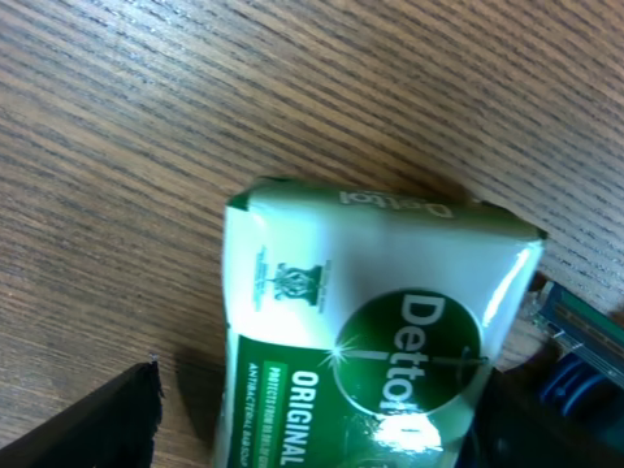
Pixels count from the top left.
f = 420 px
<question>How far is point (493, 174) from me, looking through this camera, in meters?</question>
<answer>Depth: 0.098 m.</answer>
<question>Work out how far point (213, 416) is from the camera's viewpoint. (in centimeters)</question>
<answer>Somewhere near 12.0 cm.</answer>
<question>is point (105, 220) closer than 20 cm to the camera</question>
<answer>yes</answer>
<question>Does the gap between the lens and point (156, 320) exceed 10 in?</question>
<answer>no</answer>
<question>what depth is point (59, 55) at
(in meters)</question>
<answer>0.087 m, roughly.</answer>
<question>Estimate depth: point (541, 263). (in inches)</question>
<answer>It's about 4.2 in away.</answer>
